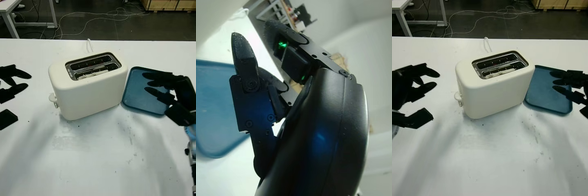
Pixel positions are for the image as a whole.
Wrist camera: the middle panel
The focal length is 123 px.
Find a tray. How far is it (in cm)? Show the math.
Location: (199, 106)
Endpoints: (199, 60), (220, 157)
Apparent size = √((220 − 199)² + (157 − 60)²) = 99 px
Real size ≈ 17.2 cm
Depth = focal length × real size ÷ apparent size = 123 × 17.2 ÷ 99 = 21.4 cm
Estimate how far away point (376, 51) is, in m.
3.144
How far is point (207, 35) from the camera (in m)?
0.182
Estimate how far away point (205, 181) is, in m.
0.171
